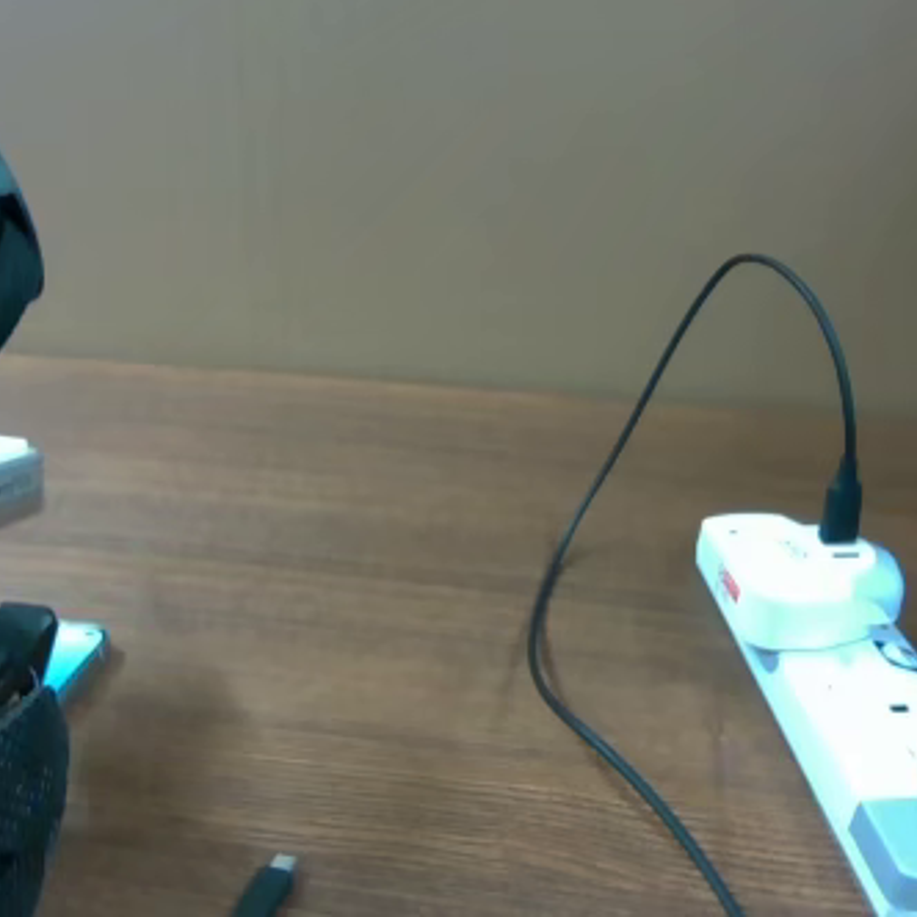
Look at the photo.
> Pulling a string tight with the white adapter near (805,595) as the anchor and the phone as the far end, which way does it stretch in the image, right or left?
left
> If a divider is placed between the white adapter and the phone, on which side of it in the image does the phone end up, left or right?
left
